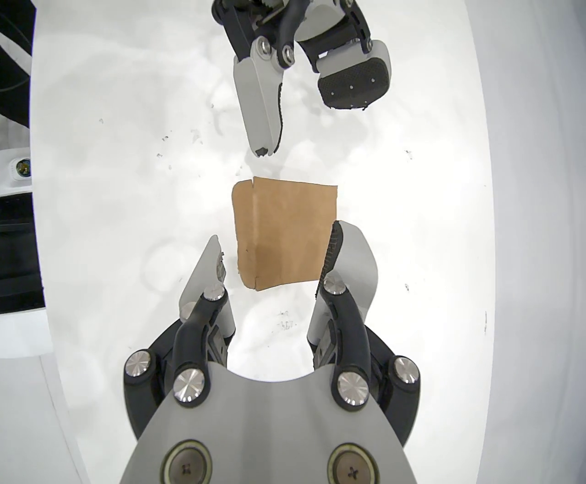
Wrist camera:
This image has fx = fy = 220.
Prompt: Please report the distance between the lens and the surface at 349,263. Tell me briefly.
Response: About 3 inches.

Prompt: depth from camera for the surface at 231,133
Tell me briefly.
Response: About 10 inches from the camera.

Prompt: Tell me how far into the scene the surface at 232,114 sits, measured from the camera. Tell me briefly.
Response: Depth: 10 inches.

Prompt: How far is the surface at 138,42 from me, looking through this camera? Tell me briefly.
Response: 9 inches from the camera.

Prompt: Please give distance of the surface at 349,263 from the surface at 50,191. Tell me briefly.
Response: Approximately 13 inches.

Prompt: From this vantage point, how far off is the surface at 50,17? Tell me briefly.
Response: 9 inches, roughly.

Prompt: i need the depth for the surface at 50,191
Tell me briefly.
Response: Its depth is about 9 inches.

